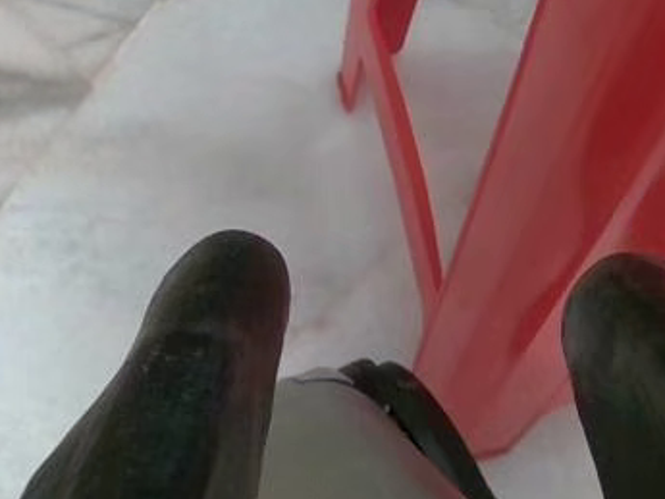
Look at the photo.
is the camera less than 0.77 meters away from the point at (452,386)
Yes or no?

Yes

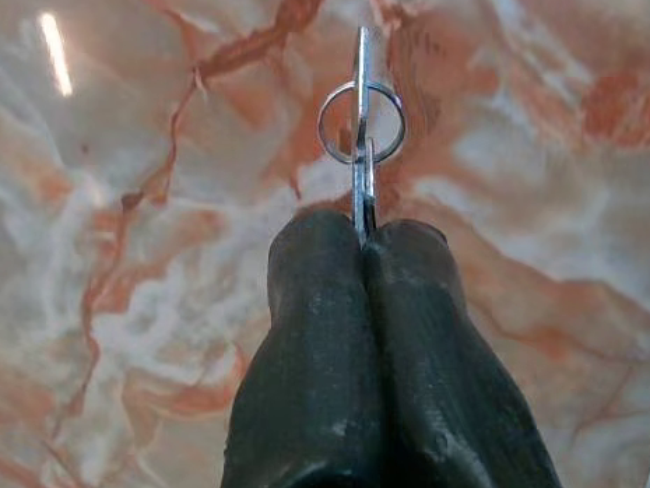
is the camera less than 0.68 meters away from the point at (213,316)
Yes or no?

Yes

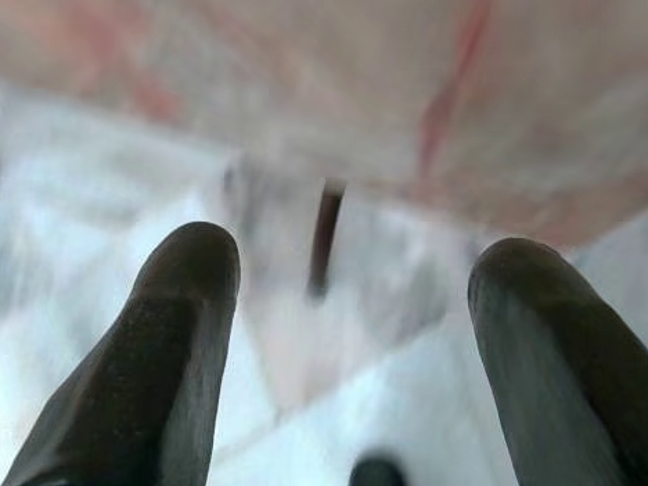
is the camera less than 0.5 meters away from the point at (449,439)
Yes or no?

No

